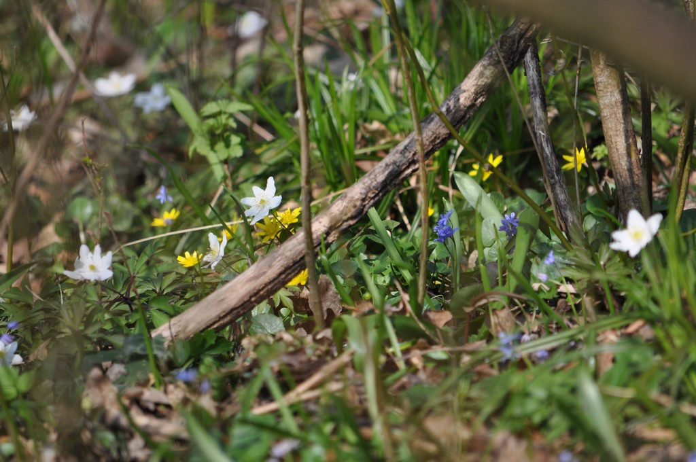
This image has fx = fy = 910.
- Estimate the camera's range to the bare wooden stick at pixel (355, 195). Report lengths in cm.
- 60.1 cm
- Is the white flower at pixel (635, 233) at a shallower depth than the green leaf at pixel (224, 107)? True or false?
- true
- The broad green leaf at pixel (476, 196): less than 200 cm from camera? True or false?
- true
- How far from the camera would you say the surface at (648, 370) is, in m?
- 0.491 m
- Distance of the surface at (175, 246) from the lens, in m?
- 0.796 m
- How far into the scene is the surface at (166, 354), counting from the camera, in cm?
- 56.7 cm
